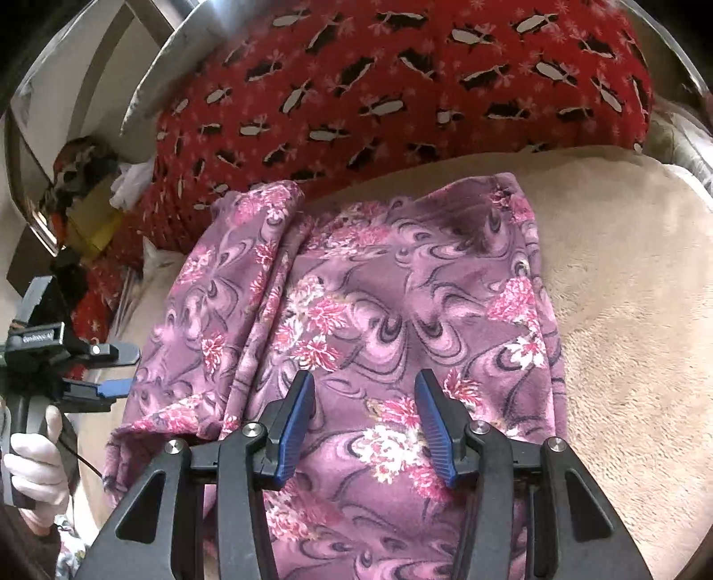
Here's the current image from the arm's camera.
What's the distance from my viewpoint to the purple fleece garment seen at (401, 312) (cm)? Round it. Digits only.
14
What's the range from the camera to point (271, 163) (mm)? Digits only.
348
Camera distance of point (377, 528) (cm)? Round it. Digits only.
9
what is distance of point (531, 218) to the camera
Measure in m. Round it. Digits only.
0.14
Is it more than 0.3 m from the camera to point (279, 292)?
no
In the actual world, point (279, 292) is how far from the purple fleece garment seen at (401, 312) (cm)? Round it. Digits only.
8
